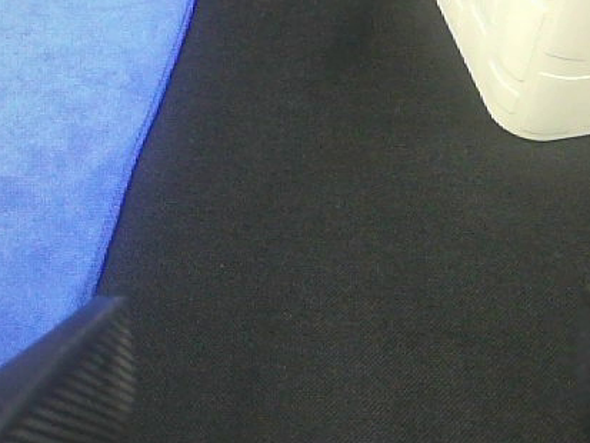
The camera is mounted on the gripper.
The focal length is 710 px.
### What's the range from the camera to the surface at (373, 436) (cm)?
35.9

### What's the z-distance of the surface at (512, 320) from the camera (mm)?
392

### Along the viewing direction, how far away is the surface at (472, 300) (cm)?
39.8

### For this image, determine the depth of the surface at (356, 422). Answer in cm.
36.3

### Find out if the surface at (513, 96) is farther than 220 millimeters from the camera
Yes.

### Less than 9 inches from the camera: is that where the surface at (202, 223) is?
No.

